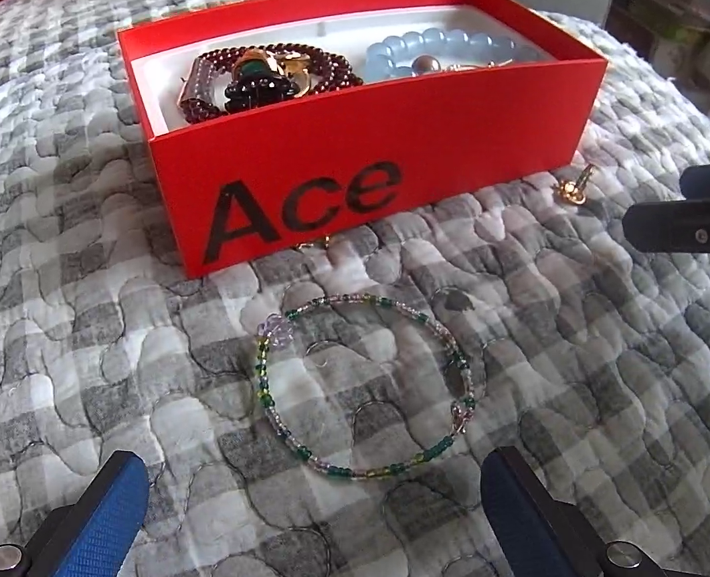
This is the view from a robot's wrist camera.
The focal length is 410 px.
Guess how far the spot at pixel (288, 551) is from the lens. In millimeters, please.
about 106 mm
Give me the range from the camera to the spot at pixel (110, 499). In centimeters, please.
about 8.6 cm
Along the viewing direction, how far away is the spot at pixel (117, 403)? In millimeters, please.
about 127 mm
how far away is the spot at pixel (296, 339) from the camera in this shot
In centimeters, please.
about 14.7 cm
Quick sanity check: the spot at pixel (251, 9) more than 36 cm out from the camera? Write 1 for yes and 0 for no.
0
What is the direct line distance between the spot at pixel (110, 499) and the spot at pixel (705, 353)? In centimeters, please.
about 19.7 cm
